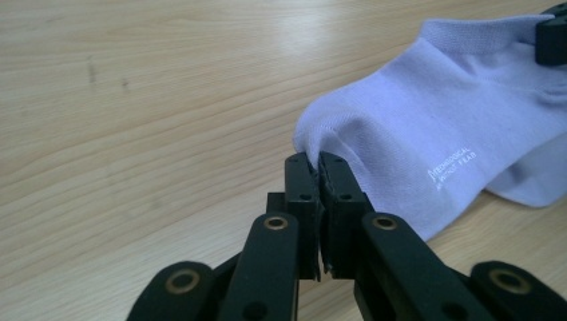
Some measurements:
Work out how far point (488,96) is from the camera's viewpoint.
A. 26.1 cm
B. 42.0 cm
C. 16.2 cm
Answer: C
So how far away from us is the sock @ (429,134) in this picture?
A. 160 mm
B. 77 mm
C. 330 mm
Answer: A
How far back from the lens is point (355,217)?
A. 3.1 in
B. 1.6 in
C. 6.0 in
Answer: A
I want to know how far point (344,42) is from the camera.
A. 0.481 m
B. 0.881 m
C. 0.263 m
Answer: C
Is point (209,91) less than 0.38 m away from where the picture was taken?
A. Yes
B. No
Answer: A
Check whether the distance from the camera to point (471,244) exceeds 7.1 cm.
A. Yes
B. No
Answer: A
